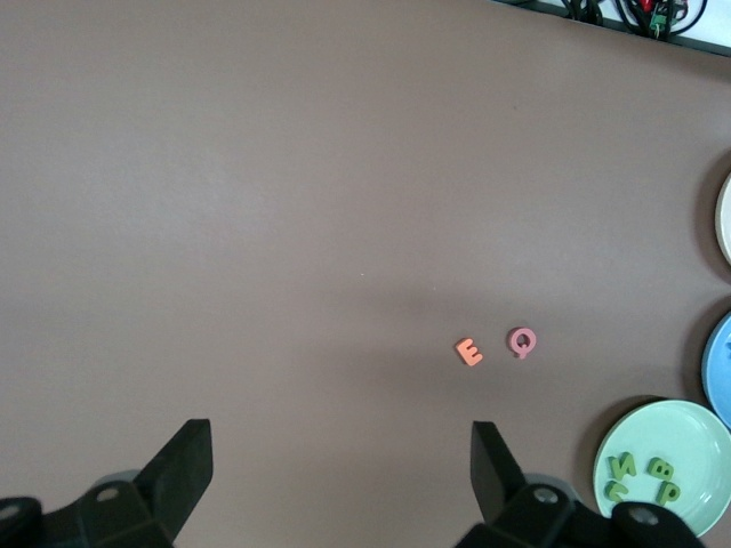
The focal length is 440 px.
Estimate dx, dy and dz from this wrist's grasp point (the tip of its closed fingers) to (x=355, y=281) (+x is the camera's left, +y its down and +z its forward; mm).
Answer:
(6, -59, 370)

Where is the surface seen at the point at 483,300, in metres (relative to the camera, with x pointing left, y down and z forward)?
(-0.143, 0.028, 0.553)

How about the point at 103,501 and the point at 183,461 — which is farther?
the point at 183,461

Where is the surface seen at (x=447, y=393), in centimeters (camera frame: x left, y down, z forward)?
(-9.8, 14.4, 55.6)

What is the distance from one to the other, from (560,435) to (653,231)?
0.963 feet

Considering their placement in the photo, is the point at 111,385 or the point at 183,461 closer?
the point at 183,461

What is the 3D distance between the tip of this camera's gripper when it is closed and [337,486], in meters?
0.433

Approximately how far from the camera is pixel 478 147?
540mm

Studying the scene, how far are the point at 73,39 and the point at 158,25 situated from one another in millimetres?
91

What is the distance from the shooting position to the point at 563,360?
1.871ft

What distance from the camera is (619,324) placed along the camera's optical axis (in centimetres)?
57.5

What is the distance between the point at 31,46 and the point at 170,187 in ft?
0.675

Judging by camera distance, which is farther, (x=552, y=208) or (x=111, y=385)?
(x=552, y=208)

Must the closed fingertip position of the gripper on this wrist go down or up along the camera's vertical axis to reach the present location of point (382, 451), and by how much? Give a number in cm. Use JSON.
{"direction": "down", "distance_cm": 15.4}

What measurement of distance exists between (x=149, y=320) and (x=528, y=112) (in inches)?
20.43

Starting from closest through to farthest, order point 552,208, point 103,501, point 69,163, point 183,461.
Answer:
1. point 103,501
2. point 183,461
3. point 69,163
4. point 552,208

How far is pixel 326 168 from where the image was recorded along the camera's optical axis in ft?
1.710

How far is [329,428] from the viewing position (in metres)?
0.543

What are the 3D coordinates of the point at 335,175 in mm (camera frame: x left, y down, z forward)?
(40, -122, 523)

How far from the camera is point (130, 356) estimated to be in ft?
1.678

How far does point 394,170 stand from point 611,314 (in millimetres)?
338

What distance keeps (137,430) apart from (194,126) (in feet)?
1.187

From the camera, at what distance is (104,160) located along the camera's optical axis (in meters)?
0.494

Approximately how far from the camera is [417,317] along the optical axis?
1.789ft

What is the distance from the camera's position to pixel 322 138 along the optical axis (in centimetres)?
51.8

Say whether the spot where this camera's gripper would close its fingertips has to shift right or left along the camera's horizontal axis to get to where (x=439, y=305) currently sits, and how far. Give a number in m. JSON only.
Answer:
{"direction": "right", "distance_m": 0.097}

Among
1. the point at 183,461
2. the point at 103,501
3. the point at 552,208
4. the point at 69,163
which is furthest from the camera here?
the point at 552,208
